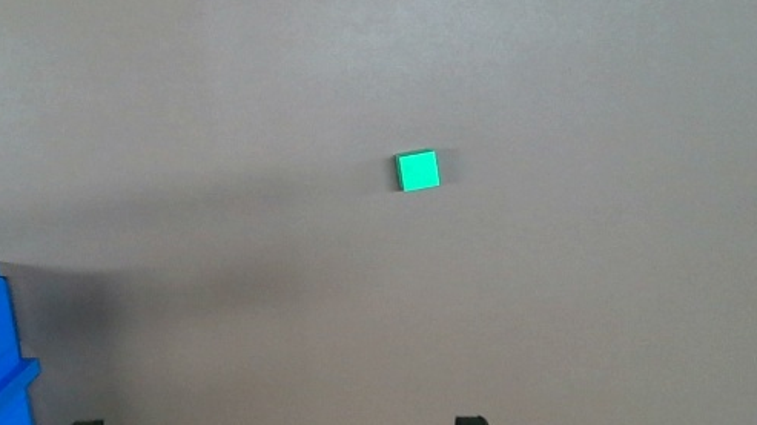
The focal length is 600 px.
the green cube located at <416, 164> span across ... 39mm
the green cube located at <416, 164> z-depth ... 584mm
